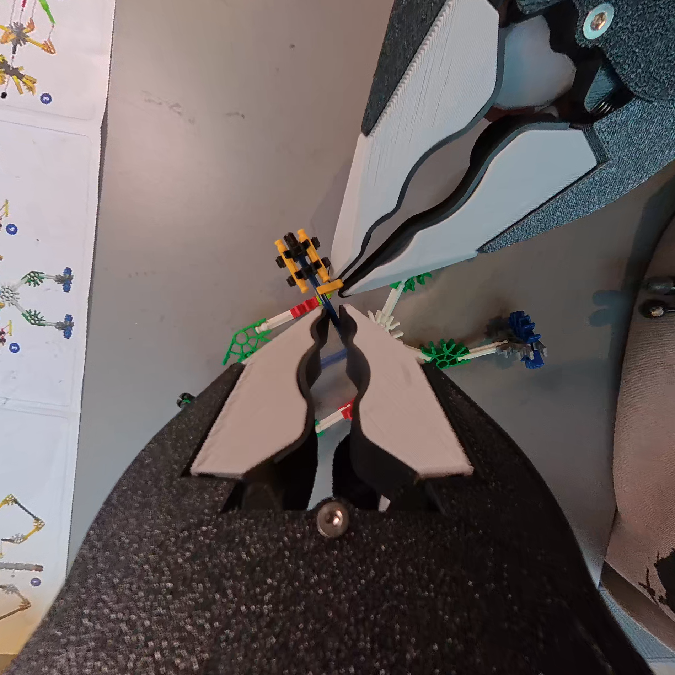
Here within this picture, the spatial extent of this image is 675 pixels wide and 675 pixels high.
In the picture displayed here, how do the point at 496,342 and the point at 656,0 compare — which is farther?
the point at 496,342

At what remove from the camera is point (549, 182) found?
0.307 ft

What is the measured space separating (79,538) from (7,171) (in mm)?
253

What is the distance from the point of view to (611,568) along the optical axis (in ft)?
0.759

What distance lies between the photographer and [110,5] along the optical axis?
7.01 inches

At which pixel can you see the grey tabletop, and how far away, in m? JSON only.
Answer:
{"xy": [204, 182], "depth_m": 0.190}

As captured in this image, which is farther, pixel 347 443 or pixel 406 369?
pixel 347 443

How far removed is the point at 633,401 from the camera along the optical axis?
0.202 metres

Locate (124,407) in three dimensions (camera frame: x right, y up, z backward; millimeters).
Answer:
(-149, -49, -201)

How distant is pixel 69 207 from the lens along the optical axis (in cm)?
18.8

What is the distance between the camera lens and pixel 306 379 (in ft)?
0.302

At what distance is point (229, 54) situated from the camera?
18.4cm

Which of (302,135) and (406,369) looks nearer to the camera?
(406,369)

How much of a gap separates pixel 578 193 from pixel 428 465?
10.0 cm

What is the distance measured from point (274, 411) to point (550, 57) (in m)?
0.136

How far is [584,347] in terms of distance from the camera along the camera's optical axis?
21.0cm

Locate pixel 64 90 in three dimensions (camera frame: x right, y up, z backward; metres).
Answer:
(-0.172, 0.156, -0.181)

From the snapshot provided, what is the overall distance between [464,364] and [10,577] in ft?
1.184
